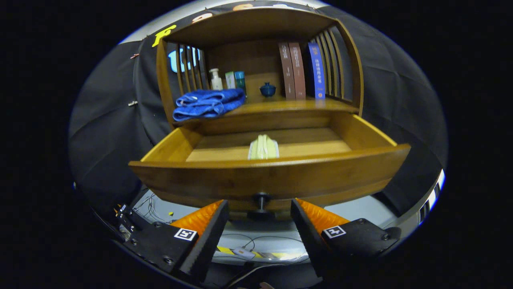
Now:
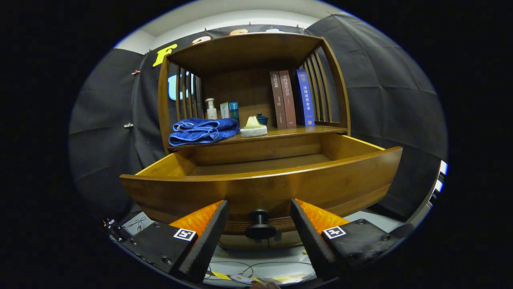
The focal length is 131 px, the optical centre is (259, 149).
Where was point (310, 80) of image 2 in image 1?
[323, 55]
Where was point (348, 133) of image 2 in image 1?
[360, 113]
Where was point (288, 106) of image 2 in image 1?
[298, 78]
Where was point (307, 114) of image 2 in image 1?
[318, 87]
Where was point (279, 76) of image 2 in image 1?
[288, 48]
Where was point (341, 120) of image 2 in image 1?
[354, 99]
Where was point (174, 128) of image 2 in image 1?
[178, 103]
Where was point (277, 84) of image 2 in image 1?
[286, 55]
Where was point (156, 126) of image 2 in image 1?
[160, 99]
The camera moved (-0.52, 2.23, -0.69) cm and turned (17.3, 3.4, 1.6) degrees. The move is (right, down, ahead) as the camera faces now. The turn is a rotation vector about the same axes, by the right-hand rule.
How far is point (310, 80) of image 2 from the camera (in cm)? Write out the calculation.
In image 1: (323, 55)
Lens distortion: too large to triangulate
Estimated depth ≈ 45.6 cm
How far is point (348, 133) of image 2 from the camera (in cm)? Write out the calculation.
In image 1: (360, 113)
Lens distortion: too large to triangulate
Estimated depth ≈ 30.9 cm
